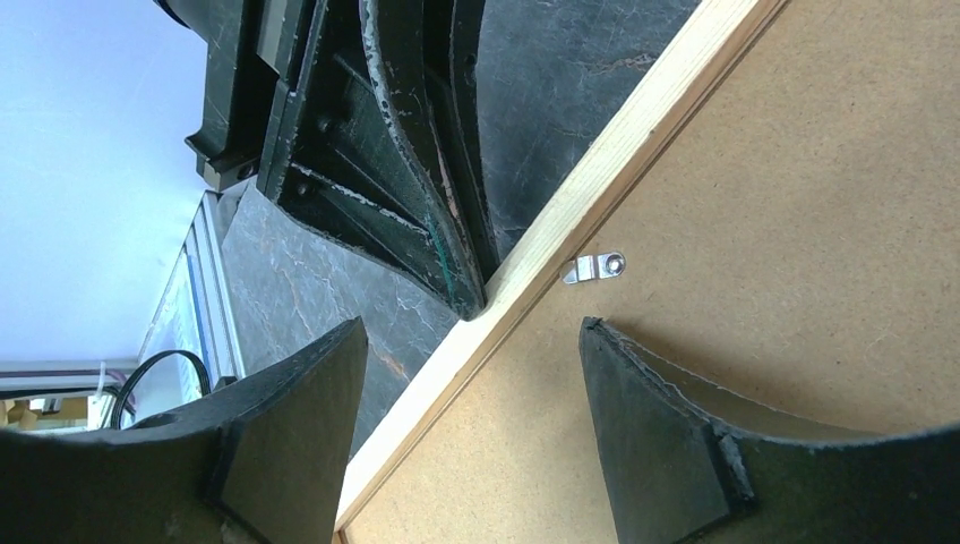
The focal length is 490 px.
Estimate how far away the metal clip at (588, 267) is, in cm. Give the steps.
Actual size ≈ 2.0 cm
Endpoints: (565, 272), (625, 261)
Size in pixels = √((625 - 565)² + (272 - 261)²) = 61 px
Depth = focal length × actual size / size in pixels = 490 × 2.0 / 61 = 16.1 cm
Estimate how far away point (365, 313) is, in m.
0.262
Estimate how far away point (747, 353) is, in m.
0.122
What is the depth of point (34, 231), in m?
0.453
